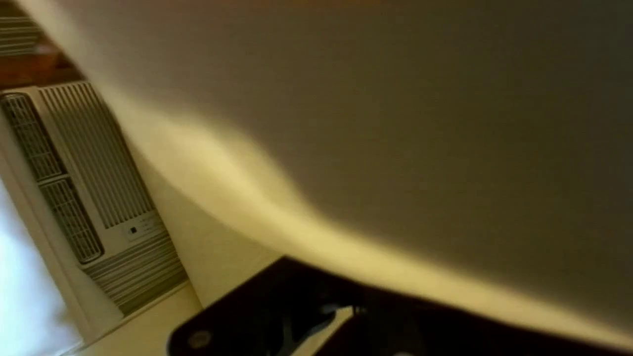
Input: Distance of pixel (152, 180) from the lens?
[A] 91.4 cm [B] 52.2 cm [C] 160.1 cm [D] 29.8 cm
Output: [A]
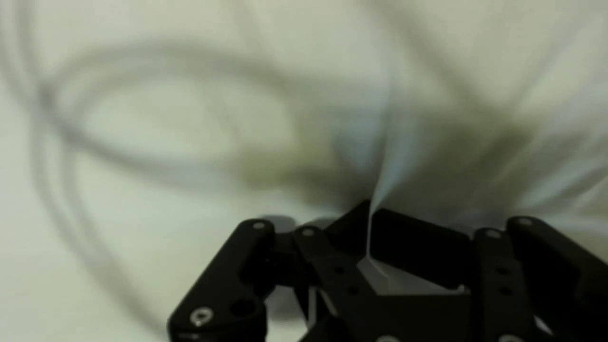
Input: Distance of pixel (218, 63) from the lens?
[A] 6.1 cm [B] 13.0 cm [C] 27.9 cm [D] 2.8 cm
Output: [B]
